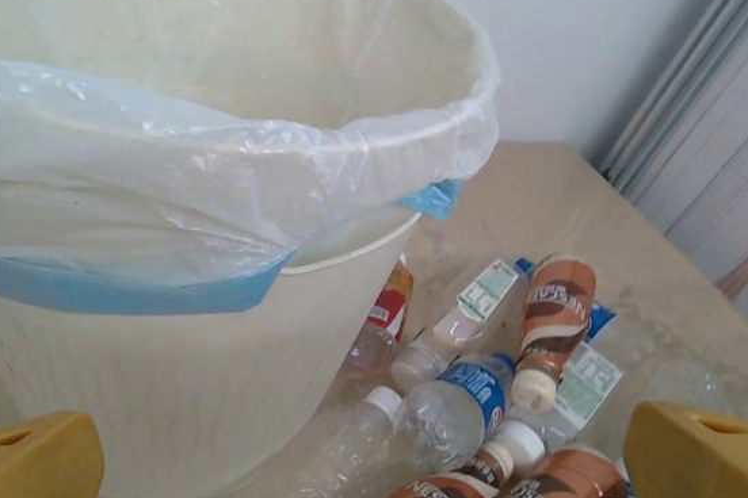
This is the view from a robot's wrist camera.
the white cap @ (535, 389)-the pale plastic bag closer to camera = pale plastic bag
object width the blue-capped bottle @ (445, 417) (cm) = 5.5
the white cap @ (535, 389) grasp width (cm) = 3.2
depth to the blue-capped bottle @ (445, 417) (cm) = 37.7
